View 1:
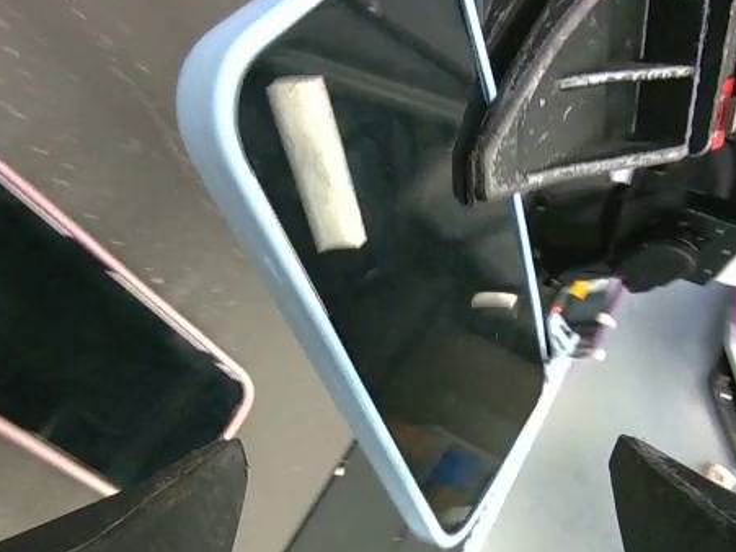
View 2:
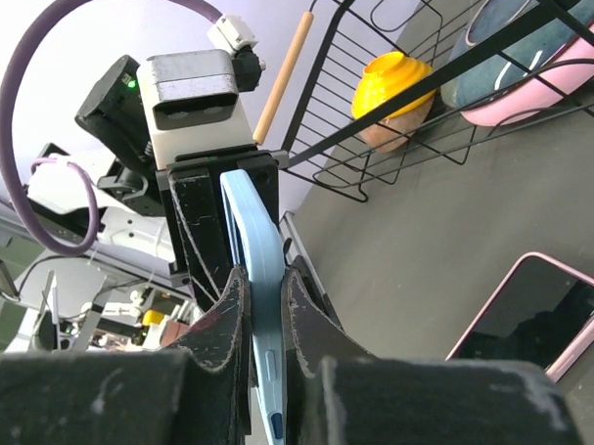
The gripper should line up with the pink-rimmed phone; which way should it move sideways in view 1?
left

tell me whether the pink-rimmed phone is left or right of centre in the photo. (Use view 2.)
right

